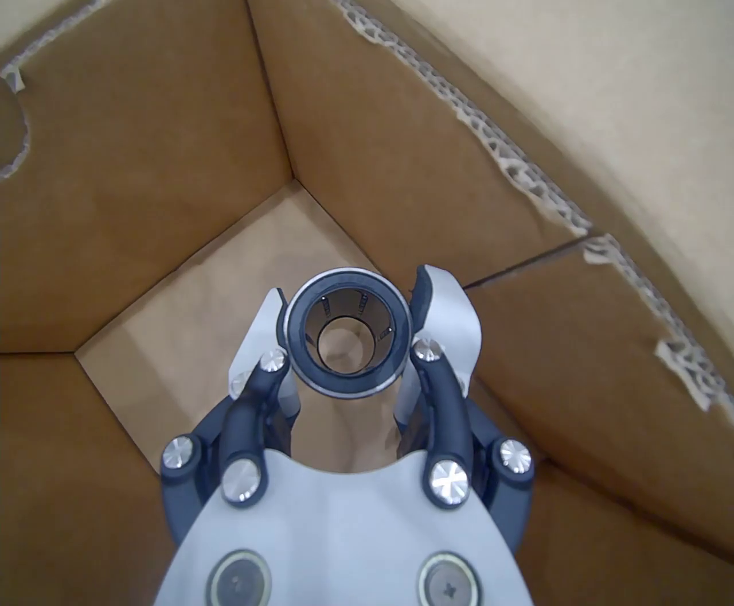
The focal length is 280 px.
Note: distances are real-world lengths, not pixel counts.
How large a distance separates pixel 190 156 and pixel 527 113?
0.148 metres

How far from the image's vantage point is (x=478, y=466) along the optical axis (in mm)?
71

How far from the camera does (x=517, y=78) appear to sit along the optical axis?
0.058 metres

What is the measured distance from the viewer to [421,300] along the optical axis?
104mm

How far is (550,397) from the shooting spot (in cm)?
13.6

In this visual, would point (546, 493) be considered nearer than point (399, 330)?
No

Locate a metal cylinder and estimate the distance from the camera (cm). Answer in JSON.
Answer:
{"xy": [350, 383], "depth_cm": 9.6}

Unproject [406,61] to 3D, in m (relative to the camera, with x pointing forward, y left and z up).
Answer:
(0.068, -0.013, 0.060)

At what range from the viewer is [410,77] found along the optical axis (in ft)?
0.228

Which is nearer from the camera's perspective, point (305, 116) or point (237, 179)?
point (305, 116)

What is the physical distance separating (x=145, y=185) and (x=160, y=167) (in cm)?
1.2

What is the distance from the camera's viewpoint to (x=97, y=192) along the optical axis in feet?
0.375

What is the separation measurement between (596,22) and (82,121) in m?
0.160

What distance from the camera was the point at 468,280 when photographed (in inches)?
4.79

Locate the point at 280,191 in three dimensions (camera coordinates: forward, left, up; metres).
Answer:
(0.212, 0.061, 0.077)

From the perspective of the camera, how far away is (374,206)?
14.2cm

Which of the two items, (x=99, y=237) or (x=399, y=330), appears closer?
(x=399, y=330)

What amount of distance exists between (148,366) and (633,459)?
288 millimetres
